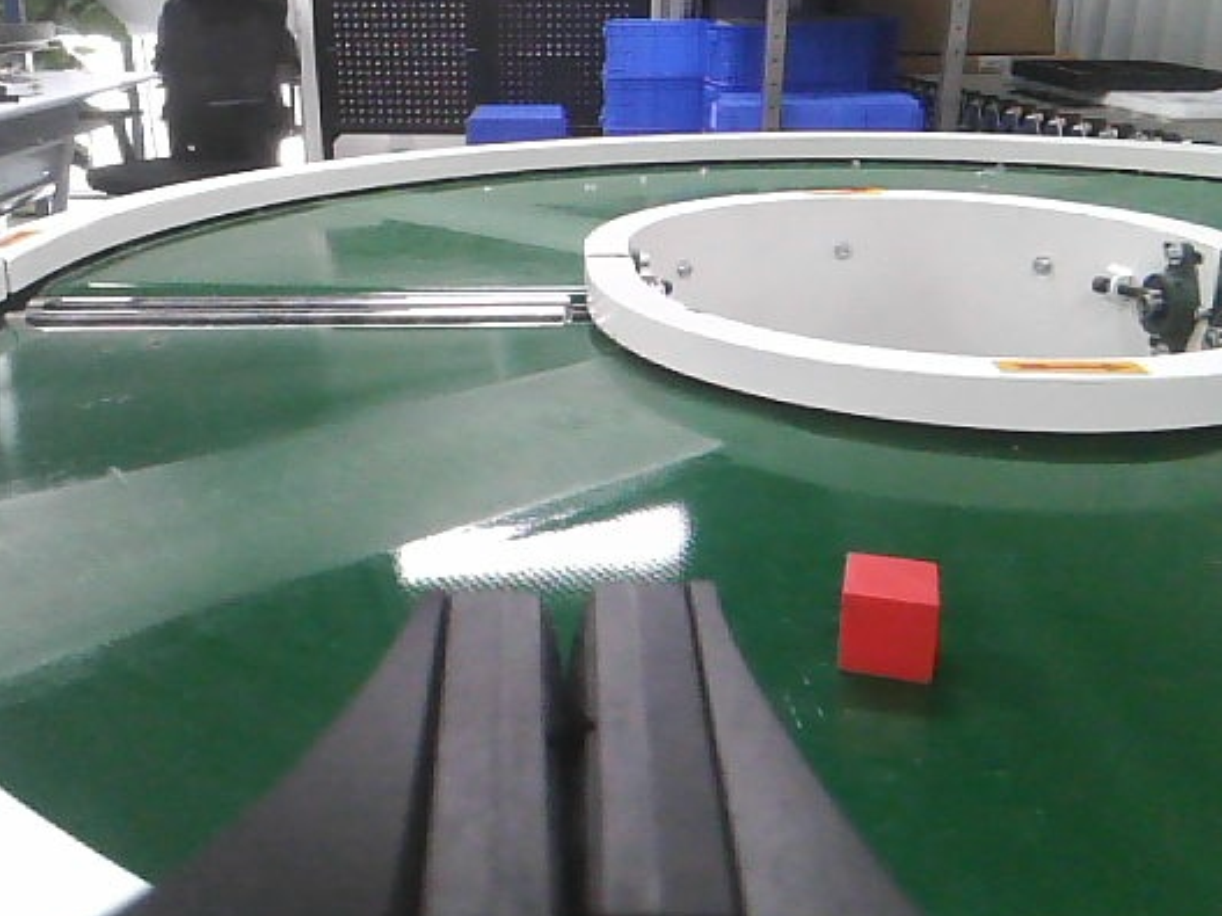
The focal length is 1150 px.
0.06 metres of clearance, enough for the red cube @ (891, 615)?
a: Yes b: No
a
